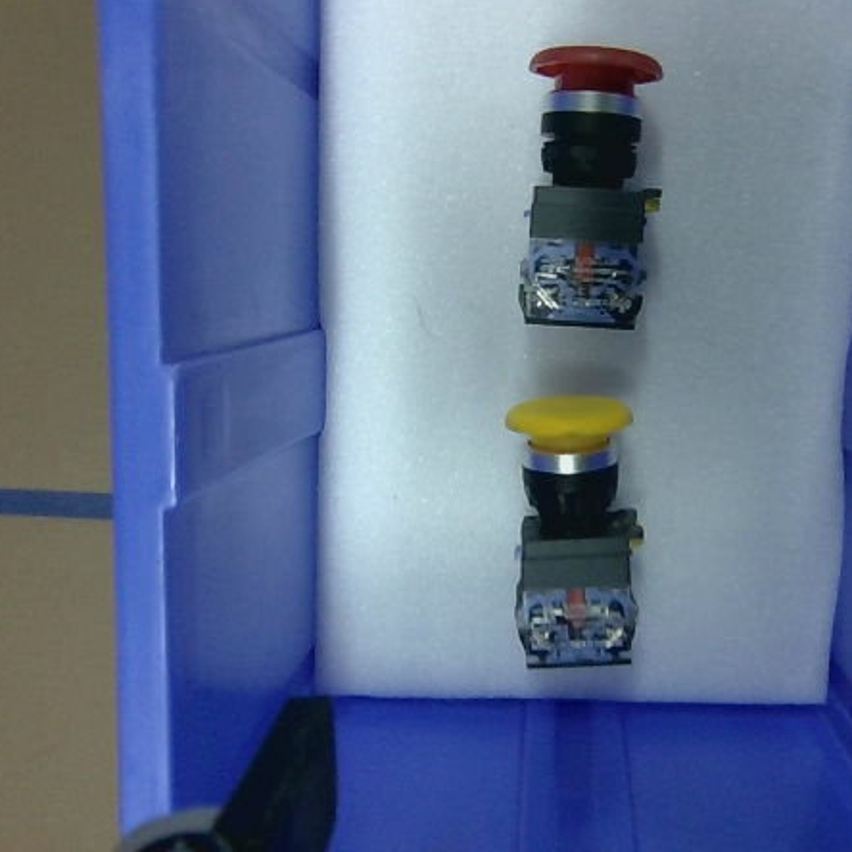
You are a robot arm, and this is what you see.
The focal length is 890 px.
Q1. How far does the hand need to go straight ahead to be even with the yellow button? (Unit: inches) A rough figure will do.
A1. 4

